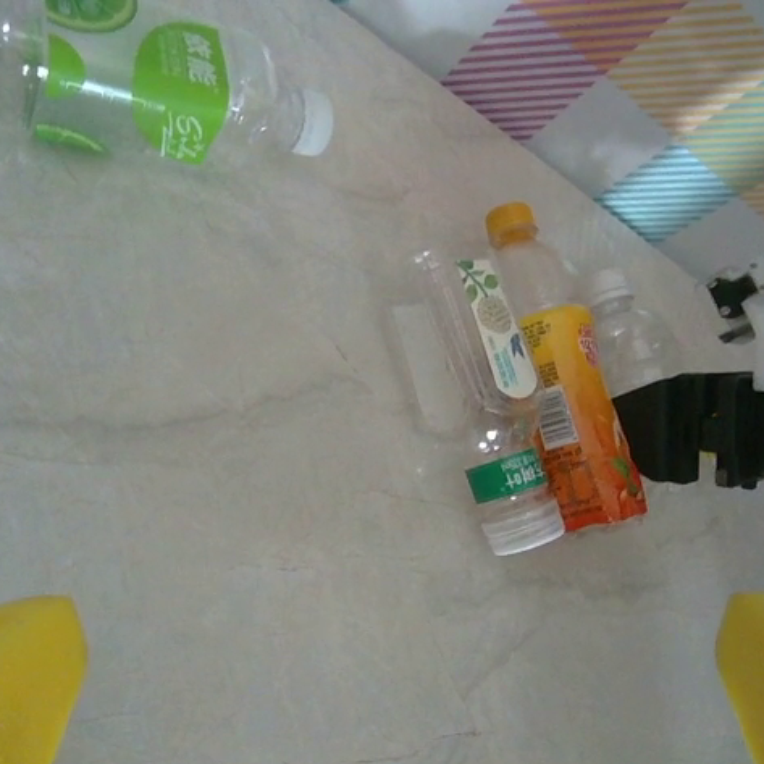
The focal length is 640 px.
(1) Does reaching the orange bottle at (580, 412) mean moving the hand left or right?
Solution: right
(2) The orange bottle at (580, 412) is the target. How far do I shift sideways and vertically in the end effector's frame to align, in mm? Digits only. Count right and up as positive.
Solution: (101, -90)
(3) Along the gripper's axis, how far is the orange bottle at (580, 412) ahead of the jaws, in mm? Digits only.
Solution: 237
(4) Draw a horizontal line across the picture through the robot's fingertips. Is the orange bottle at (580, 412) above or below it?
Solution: above
